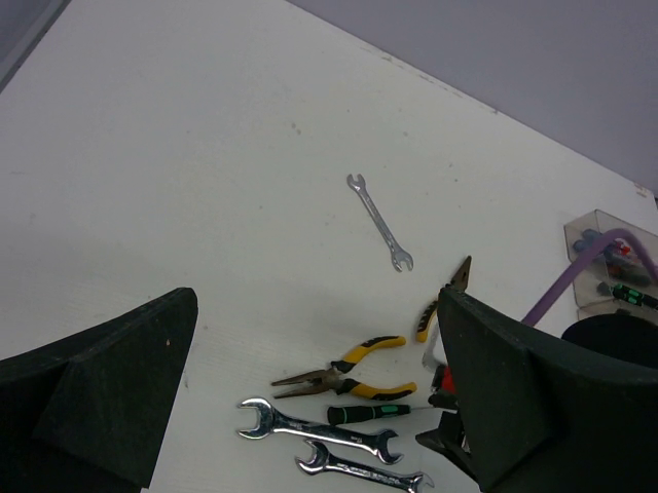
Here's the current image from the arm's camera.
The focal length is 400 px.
Gripper fingertips to the pliers at <323, 380>, straight line: at most 60 cm? True or false? true
The silver wrench at <323, 462> won't move. To reach it, does the pliers at <323, 380> go up or down in the image? down
